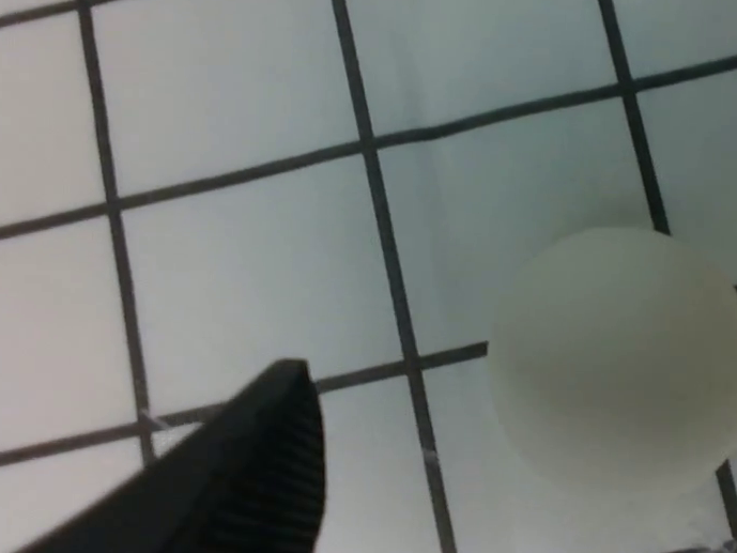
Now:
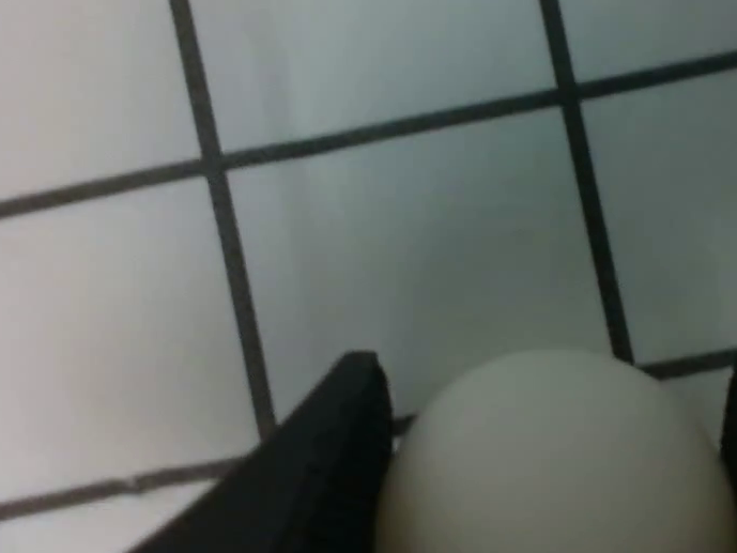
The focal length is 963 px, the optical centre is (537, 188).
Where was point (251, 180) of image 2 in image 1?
[395, 155]
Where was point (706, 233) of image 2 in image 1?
[736, 188]
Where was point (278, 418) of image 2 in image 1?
[413, 332]
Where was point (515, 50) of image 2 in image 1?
[584, 56]
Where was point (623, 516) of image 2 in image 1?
[674, 382]
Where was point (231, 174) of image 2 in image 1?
[381, 152]
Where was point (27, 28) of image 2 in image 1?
[236, 52]
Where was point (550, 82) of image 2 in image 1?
[612, 79]
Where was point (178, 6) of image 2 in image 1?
[342, 34]
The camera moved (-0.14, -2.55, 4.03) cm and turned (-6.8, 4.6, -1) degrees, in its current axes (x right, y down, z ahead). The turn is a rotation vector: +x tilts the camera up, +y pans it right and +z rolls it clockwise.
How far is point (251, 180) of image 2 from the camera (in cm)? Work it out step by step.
Match in image 1: (395, 155)
Lens distortion: small
Without the rotation = (395, 155) rotated by (6.8, -4.6, 1) degrees = (314, 35)
Shift in y = 35 - 180 = -145 px
Pixels from centre = 35 - 188 = -153 px
Depth = (focal length * move down - pixels from centre * move ahead) / shift = (963 * (-2.55) - (-153) * 4.03) / (-145) = (-2455.65 - (-616.59)) / (-145) = -1839.06 / (-145) = 12.7 cm
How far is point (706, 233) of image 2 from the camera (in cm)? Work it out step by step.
Match in image 1: (736, 188)
Lens distortion: small
Without the rotation = (736, 188) rotated by (6.8, -4.6, 1) degrees = (658, 77)
Shift in y = 77 - 233 = -156 px
Pixels from centre = 77 - 188 = -111 px
Depth = (focal length * move down - pixels from centre * move ahead) / shift = (963 * (-2.55) - (-111) * 4.03) / (-156) = (-2455.65 - (-447.33)) / (-156) = -2008.32 / (-156) = 12.9 cm
